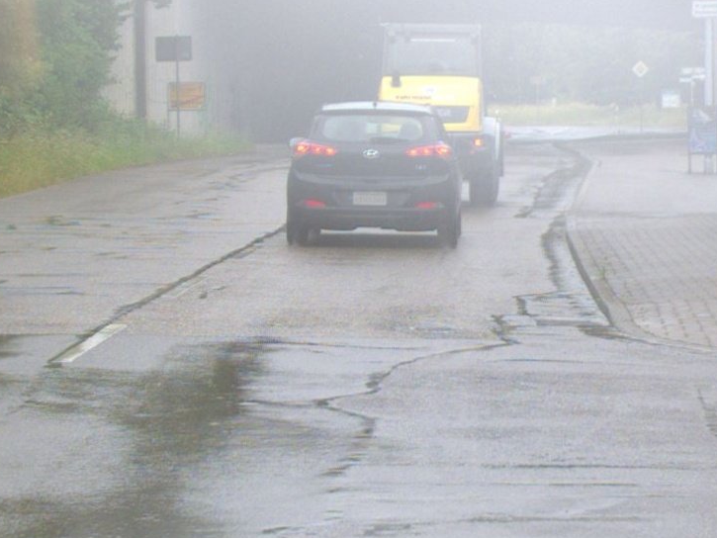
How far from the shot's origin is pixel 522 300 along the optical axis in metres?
25.4

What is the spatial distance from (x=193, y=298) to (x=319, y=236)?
9.23m

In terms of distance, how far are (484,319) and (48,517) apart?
11026mm

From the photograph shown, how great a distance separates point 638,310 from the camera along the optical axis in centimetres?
2340

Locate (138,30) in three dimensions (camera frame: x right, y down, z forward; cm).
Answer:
(-475, -514, 7328)

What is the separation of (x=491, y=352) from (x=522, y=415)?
4.02 m

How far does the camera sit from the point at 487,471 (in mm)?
13594

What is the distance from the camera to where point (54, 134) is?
5523 cm

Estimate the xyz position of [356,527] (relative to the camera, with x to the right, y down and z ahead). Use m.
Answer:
(-0.01, 0.89, 11.80)

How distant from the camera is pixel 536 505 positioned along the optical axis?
12.5 metres

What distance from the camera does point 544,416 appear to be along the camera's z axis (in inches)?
627

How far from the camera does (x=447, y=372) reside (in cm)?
1800

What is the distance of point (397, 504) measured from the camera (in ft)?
40.9

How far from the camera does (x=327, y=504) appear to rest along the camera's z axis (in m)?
12.4

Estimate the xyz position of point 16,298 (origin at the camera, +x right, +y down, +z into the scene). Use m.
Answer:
(-2.41, 0.20, 23.90)

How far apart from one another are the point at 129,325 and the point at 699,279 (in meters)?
6.51
